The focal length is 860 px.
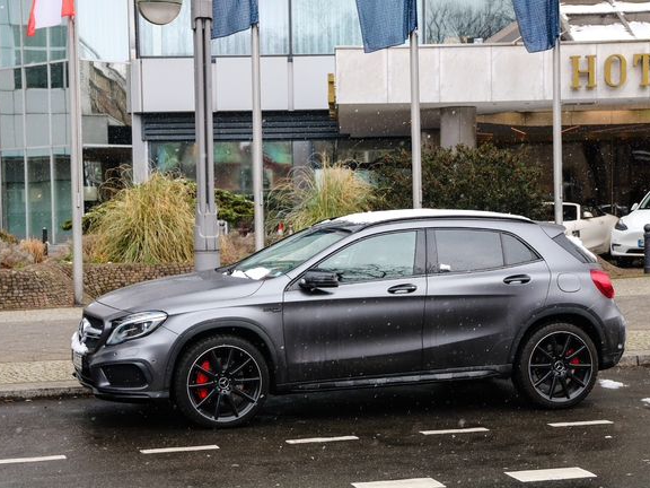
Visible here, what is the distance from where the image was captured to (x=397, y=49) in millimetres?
20384

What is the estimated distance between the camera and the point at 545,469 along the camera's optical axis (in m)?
5.33

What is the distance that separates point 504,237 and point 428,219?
69 cm

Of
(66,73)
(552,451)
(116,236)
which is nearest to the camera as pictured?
(552,451)

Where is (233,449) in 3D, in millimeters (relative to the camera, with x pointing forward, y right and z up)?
(5885, -629, -1401)

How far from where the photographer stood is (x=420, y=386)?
8.19 metres

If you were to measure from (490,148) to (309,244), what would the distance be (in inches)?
445

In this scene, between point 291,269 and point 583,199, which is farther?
point 583,199

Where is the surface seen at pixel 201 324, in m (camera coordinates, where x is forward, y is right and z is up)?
(6.25, -0.90, -0.59)

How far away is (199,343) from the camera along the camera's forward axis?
6289mm

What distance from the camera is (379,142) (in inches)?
1086

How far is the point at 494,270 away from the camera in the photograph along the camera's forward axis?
7.05 metres

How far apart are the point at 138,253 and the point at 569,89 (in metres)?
11.2

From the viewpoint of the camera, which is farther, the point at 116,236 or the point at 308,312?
the point at 116,236

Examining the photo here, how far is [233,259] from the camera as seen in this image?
1547cm

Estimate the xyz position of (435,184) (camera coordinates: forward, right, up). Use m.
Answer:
(16.88, 2.16, 1.16)

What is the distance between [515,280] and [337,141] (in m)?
20.7

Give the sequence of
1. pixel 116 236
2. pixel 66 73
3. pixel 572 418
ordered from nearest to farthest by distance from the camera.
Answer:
pixel 572 418, pixel 116 236, pixel 66 73

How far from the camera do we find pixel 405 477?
518 cm

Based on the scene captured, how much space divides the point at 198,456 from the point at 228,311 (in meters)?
1.12

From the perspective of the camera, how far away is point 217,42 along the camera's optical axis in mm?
26763

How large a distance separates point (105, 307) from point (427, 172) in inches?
453
